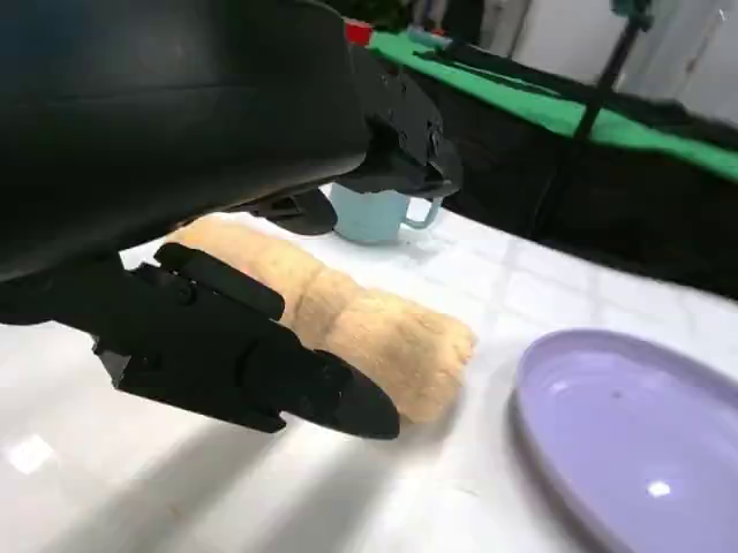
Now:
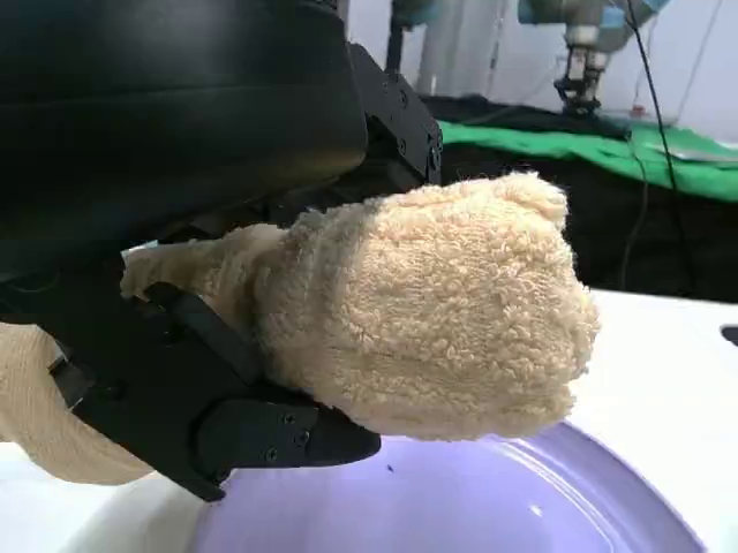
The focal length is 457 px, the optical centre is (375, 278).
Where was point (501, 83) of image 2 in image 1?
[692, 88]
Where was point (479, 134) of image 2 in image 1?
[677, 146]
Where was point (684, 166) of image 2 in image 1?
out of view
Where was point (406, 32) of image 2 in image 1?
[641, 32]
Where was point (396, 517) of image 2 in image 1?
[620, 428]
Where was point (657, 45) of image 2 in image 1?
out of view
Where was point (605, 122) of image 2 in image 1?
out of view
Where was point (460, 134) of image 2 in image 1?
[658, 142]
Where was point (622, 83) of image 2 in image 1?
out of view
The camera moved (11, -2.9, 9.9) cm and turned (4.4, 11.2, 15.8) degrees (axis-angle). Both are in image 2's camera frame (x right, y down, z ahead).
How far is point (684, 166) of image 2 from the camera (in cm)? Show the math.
In image 1: out of view, so can't triangulate
Depth by eye ≈ 67.4 cm
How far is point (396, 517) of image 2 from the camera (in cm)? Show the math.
In image 1: (620, 428)
Lens distortion: small
Without the rotation = (620, 428) rotated by (-4.4, -11.2, -15.8) degrees = (553, 396)
Parallax in x = 553 − 396 = 157 px
Pixels from centre = 553 − 375 = 178 px
Depth = (focal length × move right − pixels from centre × move ahead) / parallax = (457 × 11 − 178 × 9.9) / 157 = (5027 − 1762.2) / 157 = 3264.8 / 157 = 20.8 cm
